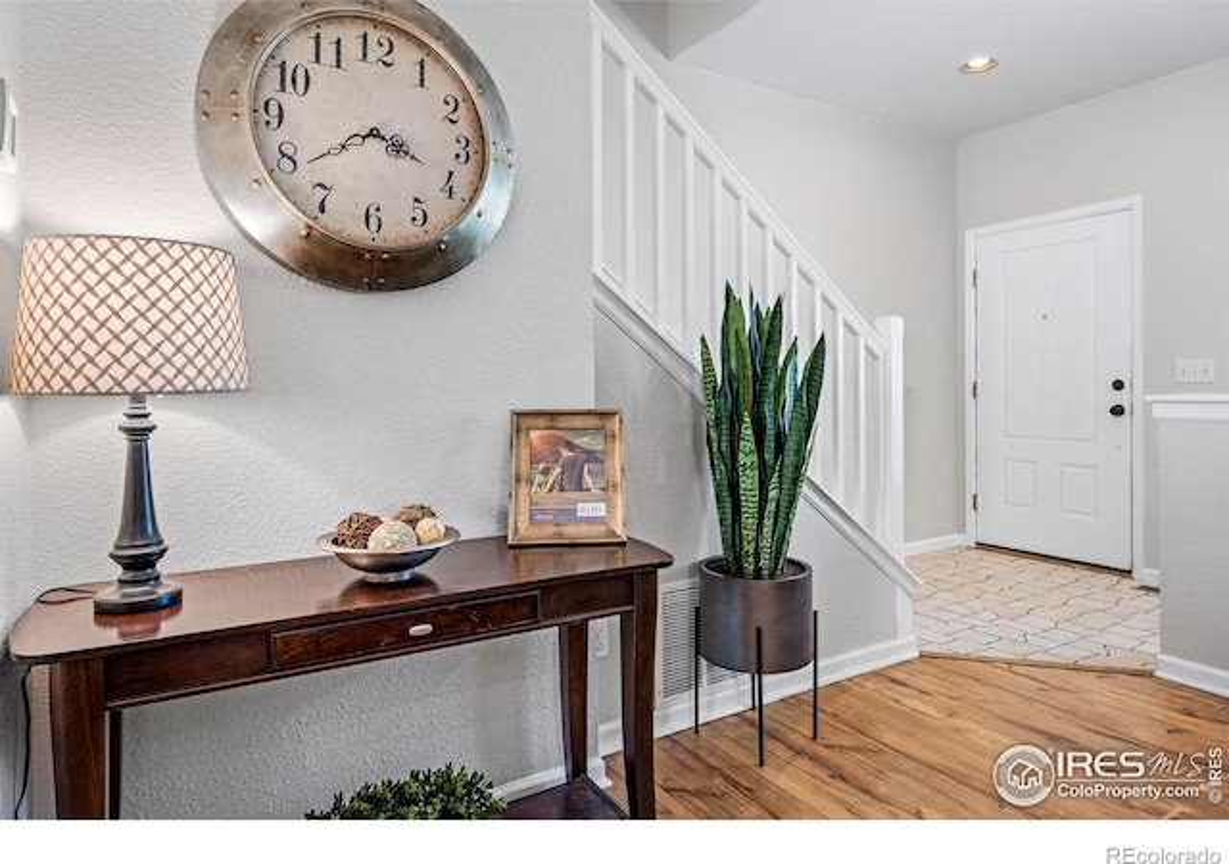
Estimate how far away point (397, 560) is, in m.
1.40
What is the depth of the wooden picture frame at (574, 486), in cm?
179.1
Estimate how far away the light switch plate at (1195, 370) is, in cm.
376.8
